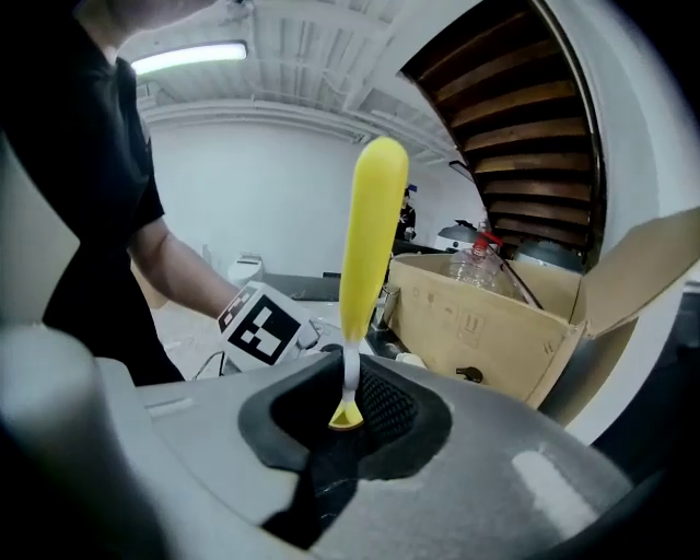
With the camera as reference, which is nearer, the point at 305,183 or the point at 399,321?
the point at 399,321

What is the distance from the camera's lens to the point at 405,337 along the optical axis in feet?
1.593

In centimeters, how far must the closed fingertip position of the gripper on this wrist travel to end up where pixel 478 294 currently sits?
27.1

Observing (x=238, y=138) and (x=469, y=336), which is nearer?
(x=469, y=336)

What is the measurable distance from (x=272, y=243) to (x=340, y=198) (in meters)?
1.179

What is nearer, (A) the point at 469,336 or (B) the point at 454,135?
(A) the point at 469,336

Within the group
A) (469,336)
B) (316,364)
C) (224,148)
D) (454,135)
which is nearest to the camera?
(316,364)

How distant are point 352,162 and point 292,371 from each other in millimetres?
2708

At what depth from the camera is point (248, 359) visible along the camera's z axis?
0.119 m

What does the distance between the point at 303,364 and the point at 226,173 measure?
2.739 metres

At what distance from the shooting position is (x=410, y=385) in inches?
2.45

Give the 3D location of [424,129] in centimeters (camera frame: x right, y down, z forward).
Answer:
(97.5, -188.3, 165.5)

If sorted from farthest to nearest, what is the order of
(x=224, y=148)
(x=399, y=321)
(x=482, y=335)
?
1. (x=224, y=148)
2. (x=399, y=321)
3. (x=482, y=335)

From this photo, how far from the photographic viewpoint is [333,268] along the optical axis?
259.7 cm

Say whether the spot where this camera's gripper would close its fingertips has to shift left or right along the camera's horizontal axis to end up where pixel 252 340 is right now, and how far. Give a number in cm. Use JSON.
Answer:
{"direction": "left", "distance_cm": 7.7}

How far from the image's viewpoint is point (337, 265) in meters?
2.599

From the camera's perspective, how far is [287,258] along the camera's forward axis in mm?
2343

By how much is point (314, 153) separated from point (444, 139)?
185.4 cm

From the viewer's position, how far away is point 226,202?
1.855 metres

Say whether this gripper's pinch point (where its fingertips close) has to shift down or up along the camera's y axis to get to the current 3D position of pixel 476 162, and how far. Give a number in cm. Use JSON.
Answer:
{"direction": "up", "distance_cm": 123.2}

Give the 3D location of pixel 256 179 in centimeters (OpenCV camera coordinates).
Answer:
(-128.0, -125.9, 188.9)

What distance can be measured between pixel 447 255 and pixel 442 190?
9.218ft

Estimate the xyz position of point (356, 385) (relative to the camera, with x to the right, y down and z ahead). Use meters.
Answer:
(0.003, 0.072, 0.093)

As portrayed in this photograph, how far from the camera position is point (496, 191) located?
133.3cm

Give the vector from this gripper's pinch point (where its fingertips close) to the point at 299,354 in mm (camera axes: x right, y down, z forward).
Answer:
(-50, 38, 60)

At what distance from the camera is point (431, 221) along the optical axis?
2.869 meters

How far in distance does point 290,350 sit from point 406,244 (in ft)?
2.978
